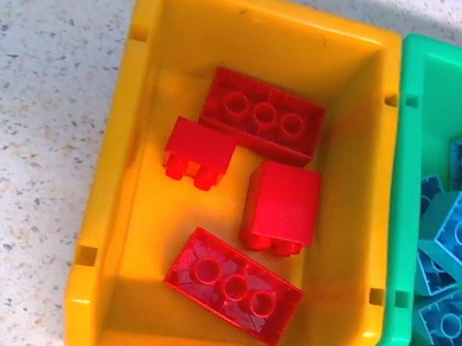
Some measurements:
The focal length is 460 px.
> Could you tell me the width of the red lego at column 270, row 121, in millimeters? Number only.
36
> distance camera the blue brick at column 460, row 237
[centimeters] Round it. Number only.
25
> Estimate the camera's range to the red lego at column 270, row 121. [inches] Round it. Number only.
10
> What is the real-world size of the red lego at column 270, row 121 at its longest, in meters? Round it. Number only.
0.06
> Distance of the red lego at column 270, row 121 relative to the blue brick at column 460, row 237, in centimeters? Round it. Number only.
12
